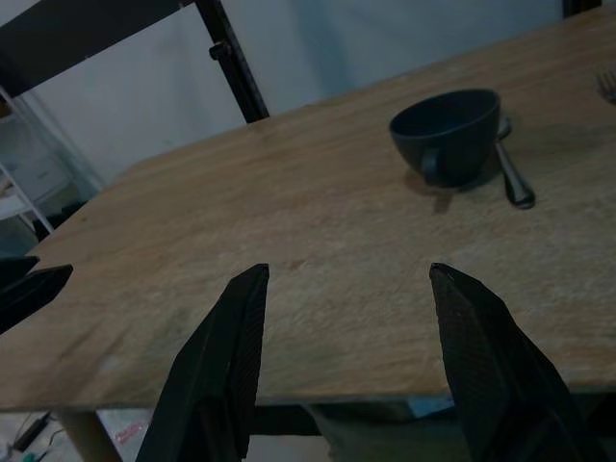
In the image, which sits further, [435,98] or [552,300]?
[435,98]

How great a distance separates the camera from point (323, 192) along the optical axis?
0.441 m

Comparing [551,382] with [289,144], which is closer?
[551,382]

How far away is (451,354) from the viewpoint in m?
0.092

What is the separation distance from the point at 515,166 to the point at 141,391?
0.345 meters

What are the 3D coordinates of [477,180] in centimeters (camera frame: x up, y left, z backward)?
(3.8, -14.6, -33.8)

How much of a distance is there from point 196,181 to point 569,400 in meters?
0.640

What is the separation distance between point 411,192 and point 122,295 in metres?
0.319

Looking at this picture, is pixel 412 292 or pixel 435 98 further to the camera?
pixel 435 98

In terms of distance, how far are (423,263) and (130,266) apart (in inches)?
14.09

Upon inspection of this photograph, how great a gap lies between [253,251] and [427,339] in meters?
0.212

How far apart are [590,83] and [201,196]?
500mm

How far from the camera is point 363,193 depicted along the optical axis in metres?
0.402

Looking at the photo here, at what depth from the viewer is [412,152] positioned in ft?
1.106

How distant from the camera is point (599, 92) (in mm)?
387

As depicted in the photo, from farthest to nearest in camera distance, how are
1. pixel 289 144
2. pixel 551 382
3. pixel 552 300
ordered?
pixel 289 144 → pixel 552 300 → pixel 551 382

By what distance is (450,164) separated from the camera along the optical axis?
1.073ft

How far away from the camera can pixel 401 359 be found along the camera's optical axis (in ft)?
0.709

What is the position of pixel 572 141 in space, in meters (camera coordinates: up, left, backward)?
(0.071, -0.224, -0.333)

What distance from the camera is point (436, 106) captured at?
0.385 meters

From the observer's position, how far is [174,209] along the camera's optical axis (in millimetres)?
583

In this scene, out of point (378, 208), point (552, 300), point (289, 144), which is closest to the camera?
point (552, 300)

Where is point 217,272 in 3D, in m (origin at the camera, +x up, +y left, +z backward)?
(-0.047, 0.090, -0.381)
